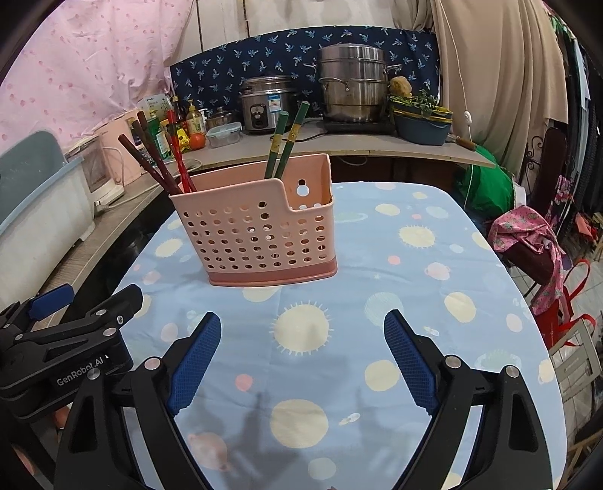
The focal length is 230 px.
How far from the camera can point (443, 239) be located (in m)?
0.335

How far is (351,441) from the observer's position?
15.3 cm

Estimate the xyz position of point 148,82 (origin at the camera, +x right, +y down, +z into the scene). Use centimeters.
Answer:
(-78.4, -86.4, 74.1)

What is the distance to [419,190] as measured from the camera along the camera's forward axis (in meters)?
0.475

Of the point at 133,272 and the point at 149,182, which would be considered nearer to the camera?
the point at 133,272

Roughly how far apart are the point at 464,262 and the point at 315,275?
228 millimetres

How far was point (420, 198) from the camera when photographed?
1.458ft

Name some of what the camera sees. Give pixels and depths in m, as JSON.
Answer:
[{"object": "steel pot", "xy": [352, 81], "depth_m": 0.647}]

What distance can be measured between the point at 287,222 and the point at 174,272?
0.752 ft

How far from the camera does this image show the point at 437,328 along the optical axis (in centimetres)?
22.3

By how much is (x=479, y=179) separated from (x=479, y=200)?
0.090 meters

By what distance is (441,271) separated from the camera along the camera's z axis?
286 mm

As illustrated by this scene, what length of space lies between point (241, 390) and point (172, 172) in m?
0.628

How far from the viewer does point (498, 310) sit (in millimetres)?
221

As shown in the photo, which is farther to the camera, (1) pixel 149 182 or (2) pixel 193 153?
(2) pixel 193 153

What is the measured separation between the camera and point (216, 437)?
0.528 ft

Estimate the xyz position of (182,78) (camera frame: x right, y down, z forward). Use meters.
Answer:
(-0.674, -0.980, 0.900)

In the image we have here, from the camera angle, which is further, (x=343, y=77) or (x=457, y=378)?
(x=343, y=77)
